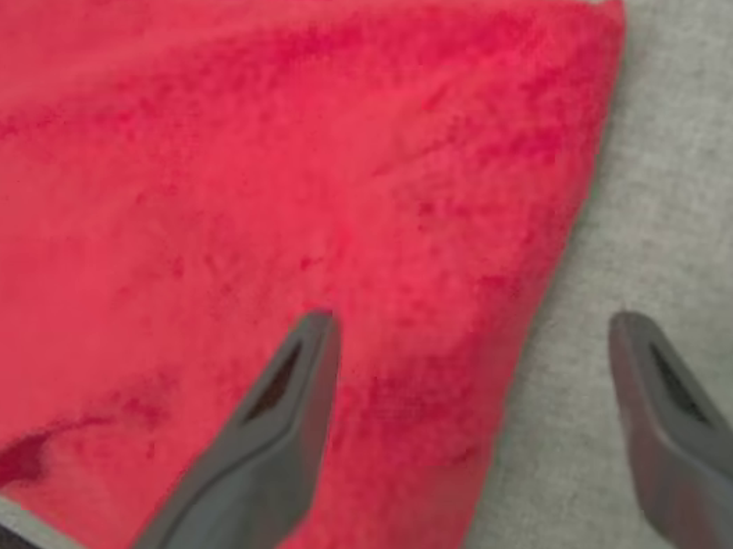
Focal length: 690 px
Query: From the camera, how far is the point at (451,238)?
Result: 14.7 cm.
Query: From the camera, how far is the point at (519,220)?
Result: 14.4 cm.
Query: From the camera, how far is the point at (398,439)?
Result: 15.4 cm.
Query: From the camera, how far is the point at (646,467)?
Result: 8.3 cm.
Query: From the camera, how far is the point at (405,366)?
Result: 15.2 cm.
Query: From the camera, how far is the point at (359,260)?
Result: 15.5 cm.
